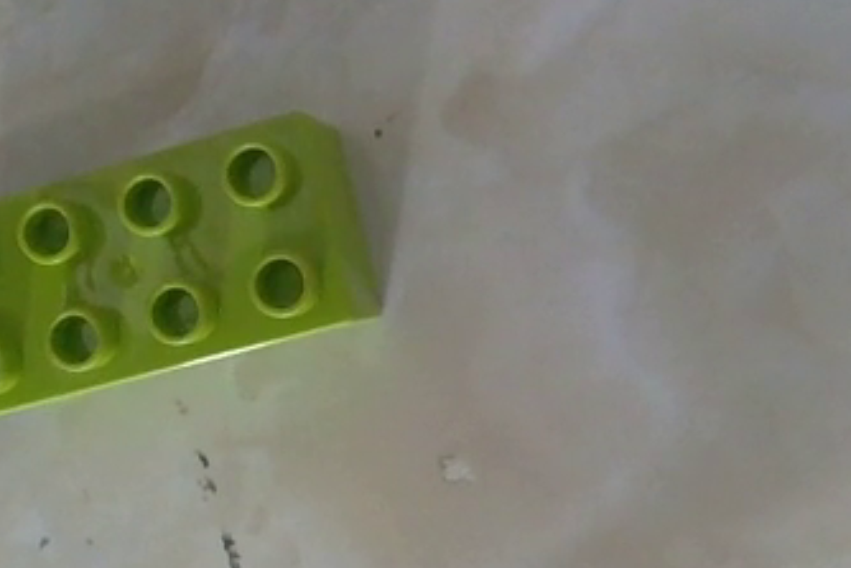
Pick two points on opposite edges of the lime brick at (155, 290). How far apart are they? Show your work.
Actual size ≈ 3.0 cm
Edge pixels: (121, 164), (176, 366)
Size in the image = √((176 − 121)² + (366 − 164)²) = 209 px
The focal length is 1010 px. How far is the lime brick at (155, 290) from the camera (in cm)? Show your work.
Depth = focal length × actual size / size in the image = 1010 × 3.0 / 209 = 14.5 cm
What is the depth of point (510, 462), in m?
0.160
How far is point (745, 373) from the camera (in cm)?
15.4
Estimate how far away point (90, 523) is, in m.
0.169
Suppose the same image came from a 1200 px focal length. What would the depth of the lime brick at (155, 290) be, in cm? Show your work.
Depth = focal length × actual size / size in the image = 1200 × 3.0 / 209 = 17.2 cm
